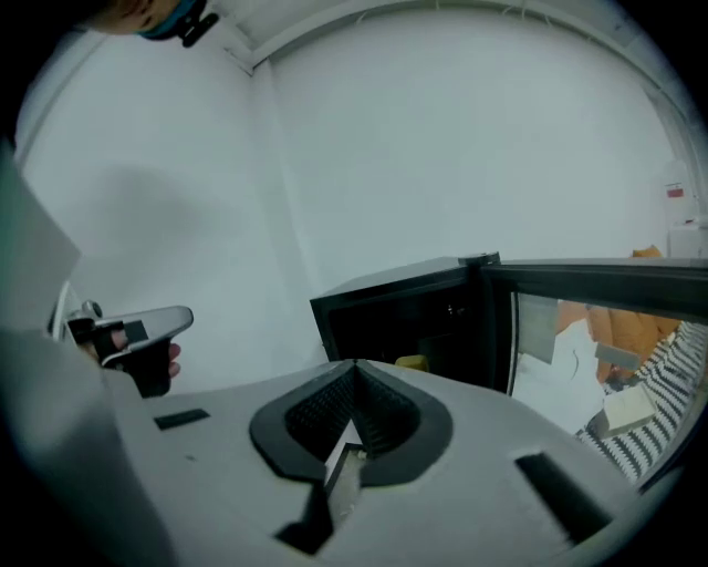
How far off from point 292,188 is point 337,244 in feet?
1.184

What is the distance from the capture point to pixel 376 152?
619 millimetres

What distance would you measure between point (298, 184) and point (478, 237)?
829 mm

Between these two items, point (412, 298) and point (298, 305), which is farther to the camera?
point (298, 305)

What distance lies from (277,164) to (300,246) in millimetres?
465

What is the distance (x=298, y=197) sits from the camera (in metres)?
0.713

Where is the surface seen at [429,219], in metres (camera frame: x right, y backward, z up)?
(0.300, -0.613, 0.245)

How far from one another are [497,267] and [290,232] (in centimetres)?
76.8

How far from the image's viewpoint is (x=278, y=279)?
2.548 feet

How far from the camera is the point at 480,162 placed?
520 millimetres

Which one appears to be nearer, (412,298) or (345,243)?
(412,298)

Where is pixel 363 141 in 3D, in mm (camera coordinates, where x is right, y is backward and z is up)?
(39, -624, 631)

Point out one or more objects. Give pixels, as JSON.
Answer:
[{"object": "fridge", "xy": [420, 315]}]

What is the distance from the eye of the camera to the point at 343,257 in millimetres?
705

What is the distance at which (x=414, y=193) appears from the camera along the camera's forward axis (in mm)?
611

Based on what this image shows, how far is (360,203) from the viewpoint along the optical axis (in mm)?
663

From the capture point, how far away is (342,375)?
89 mm
